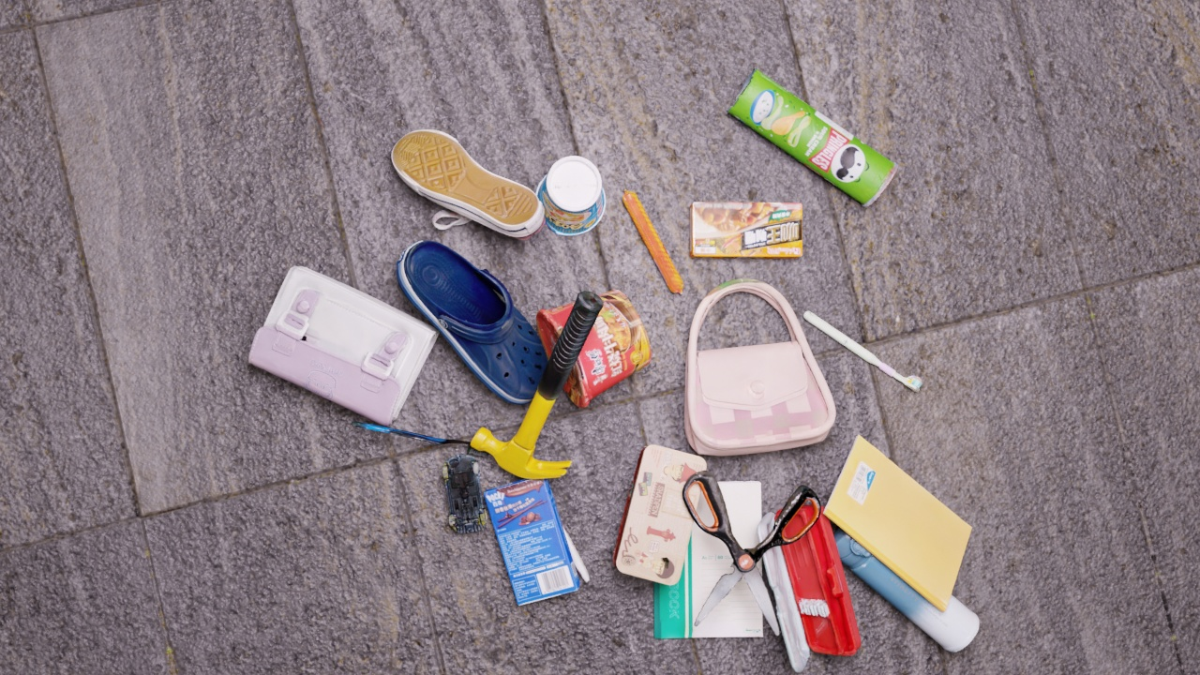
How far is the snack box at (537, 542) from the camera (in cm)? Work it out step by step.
Edge pixels: (514, 482), (550, 598)
True size across the view ≈ 15.9 cm
Size in the image = √((550 - 514)² + (598 - 482)²) = 121 px
Focal length ≈ 860 px
Distance = focal length · true size / size in the image = 860 · 15.9 / 121 = 113.0 cm
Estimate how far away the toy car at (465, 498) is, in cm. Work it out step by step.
Edge pixels: (461, 454), (469, 532)
True size across the view ≈ 10.4 cm
Size in the image = √((469 - 461)² + (532 - 454)²) = 78 px
Distance = focal length · true size / size in the image = 860 · 10.4 / 78 = 114.7 cm
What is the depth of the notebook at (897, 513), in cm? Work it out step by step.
Edge pixels: (840, 473), (959, 572)
True size across the view ≈ 20.6 cm
Size in the image = √((959 - 840)² + (572 - 473)²) = 155 px
Distance = focal length · true size / size in the image = 860 · 20.6 / 155 = 114.3 cm
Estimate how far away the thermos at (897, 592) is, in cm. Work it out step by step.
Edge pixels: (836, 529), (972, 641)
True size across the view ≈ 23.7 cm
Size in the image = √((972 - 836)² + (641 - 529)²) = 176 px
Distance = focal length · true size / size in the image = 860 · 23.7 / 176 = 115.8 cm
